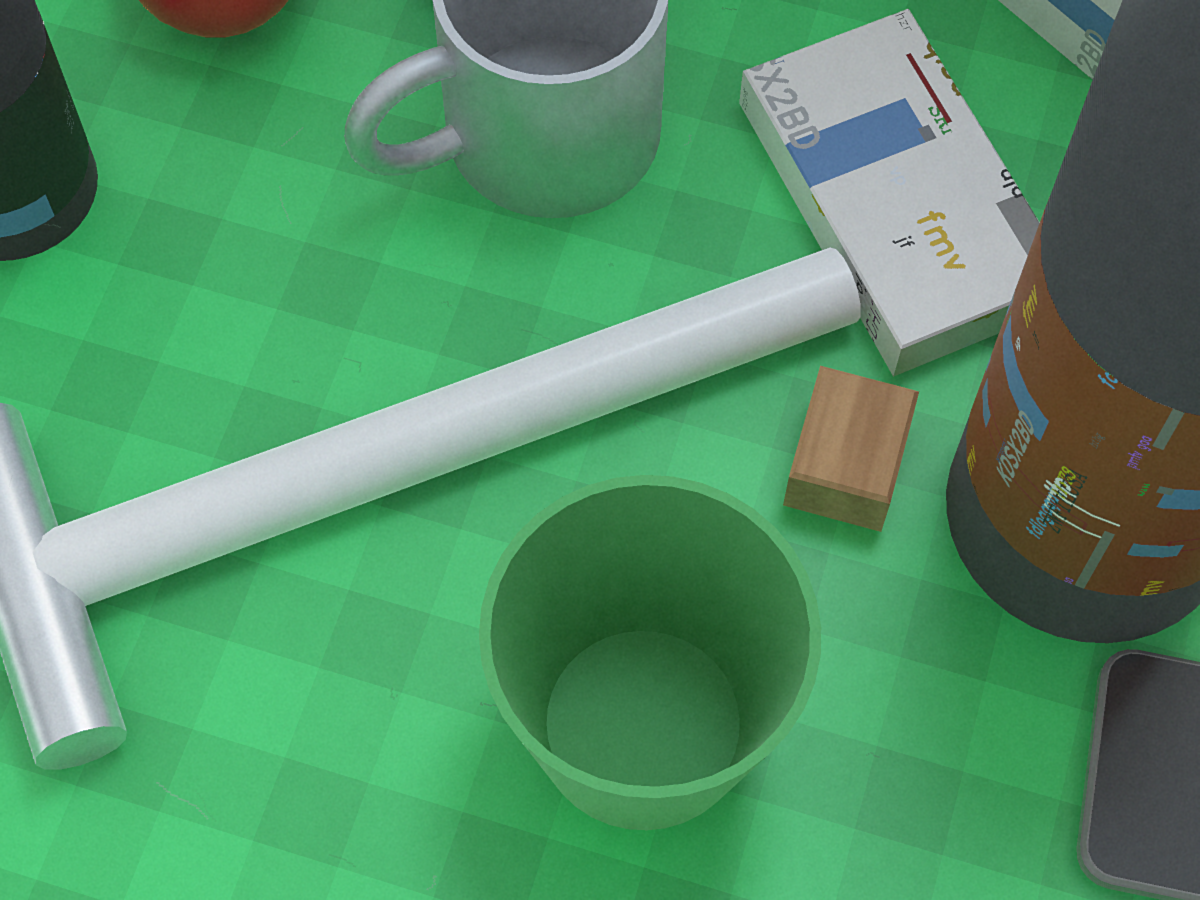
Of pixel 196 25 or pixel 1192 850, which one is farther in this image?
pixel 196 25

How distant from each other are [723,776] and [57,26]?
0.368 m

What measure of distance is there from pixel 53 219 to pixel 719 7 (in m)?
0.235

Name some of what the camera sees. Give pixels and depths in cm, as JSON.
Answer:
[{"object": "cup", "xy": [649, 645], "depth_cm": 65.2}, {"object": "mug", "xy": [530, 117], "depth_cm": 66.5}]

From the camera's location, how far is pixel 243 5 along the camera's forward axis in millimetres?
713

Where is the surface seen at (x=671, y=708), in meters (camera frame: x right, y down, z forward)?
(0.021, 0.076, 0.644)

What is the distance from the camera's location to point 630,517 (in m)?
0.602

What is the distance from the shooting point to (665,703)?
2.116 feet

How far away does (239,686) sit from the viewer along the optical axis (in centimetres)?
65.1

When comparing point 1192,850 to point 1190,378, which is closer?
point 1190,378

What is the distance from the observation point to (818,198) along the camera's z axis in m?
0.698

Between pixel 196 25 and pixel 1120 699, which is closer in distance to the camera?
pixel 1120 699

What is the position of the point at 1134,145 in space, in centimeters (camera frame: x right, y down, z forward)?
(11.2, -6.4, 45.8)

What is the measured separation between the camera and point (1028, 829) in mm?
634

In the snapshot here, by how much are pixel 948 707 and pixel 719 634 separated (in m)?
0.073

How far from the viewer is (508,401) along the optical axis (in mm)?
663

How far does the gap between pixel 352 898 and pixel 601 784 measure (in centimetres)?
10.8

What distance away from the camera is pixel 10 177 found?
2.200 ft
